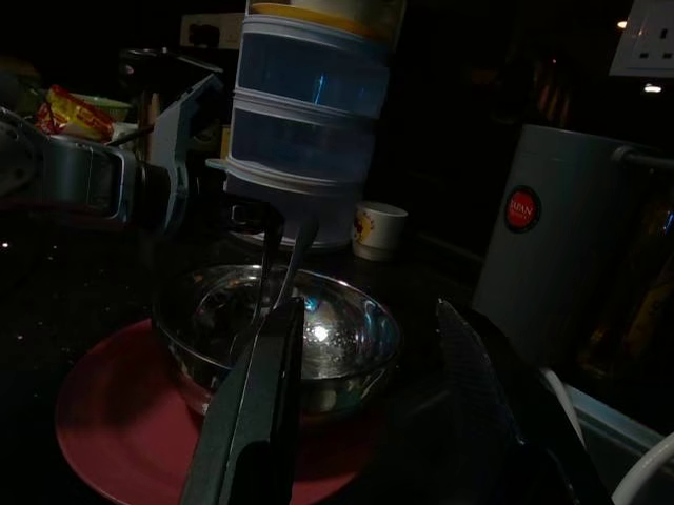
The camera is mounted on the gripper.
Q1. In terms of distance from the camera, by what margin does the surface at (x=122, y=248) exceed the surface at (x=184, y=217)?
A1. Roughly 203 millimetres.

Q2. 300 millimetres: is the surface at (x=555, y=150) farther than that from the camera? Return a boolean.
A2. True

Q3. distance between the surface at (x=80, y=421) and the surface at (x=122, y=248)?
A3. Roughly 308 millimetres.

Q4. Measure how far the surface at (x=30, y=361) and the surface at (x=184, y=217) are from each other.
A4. Roughly 156 millimetres.

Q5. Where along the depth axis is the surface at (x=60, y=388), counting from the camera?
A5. Roughly 274 millimetres.

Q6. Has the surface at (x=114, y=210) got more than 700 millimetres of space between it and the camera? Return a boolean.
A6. False

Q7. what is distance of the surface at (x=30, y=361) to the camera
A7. Roughly 316 millimetres.

